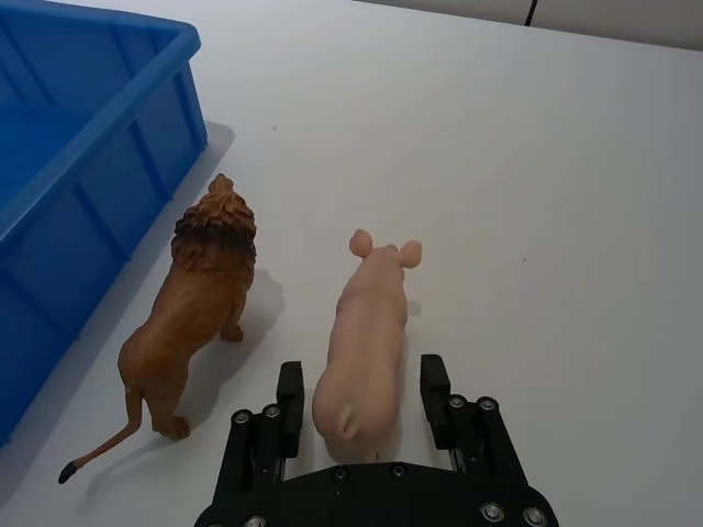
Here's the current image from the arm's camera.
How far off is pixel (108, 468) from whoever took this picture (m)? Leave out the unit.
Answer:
0.169
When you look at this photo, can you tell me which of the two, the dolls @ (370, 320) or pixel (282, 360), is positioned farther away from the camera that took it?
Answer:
pixel (282, 360)
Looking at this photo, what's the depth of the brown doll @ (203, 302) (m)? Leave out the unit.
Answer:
0.159
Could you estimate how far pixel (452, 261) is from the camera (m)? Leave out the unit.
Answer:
0.236
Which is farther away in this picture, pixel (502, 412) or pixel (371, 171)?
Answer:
pixel (371, 171)
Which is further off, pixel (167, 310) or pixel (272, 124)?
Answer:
pixel (272, 124)
